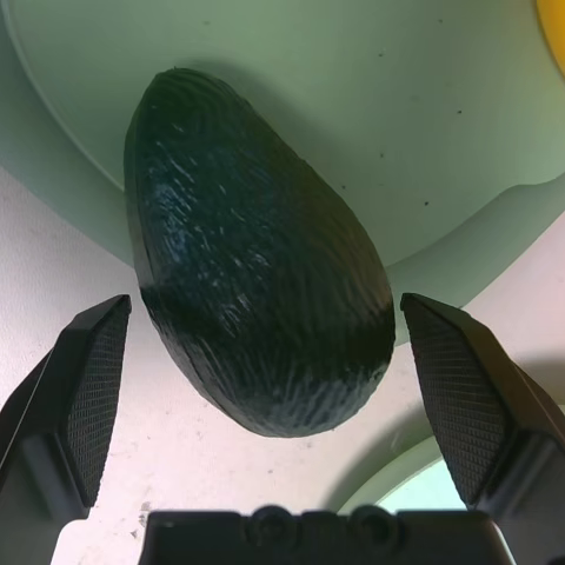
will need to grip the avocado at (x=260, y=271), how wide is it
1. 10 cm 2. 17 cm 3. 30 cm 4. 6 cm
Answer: 4
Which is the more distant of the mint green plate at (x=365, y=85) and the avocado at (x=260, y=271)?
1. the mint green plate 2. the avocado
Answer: 1
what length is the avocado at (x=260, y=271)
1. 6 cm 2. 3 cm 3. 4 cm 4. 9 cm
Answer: 4
